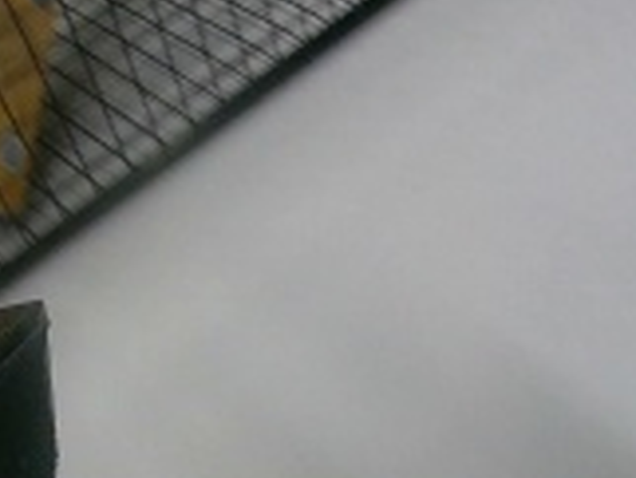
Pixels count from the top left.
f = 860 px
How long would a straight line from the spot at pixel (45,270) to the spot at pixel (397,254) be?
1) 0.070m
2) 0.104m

2)

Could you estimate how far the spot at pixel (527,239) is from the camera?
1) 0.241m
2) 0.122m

1)

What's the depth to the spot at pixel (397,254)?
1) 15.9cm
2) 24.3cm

2)

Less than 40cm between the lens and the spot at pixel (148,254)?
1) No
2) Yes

2)

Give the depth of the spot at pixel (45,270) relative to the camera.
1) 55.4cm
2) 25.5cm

2)

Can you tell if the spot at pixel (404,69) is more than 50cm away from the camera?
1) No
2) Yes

1)

